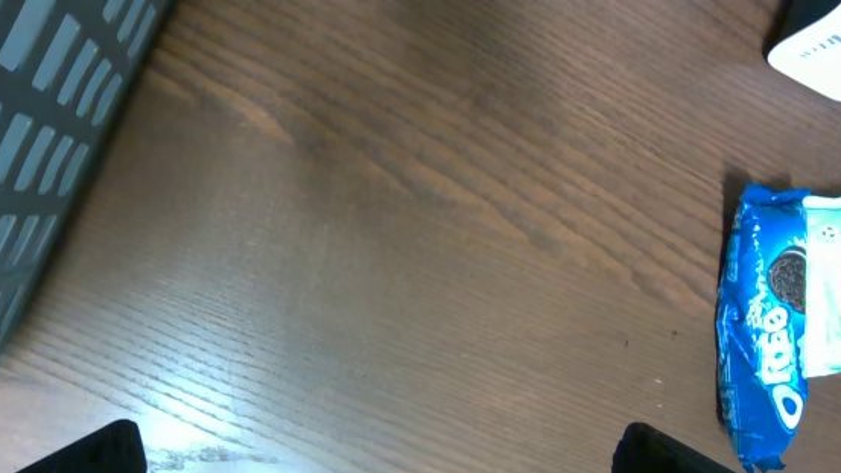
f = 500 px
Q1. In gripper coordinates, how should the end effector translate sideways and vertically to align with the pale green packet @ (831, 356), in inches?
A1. 12.7 in right; 5.2 in down

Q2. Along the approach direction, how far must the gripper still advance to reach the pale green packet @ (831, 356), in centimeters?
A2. about 21.5 cm

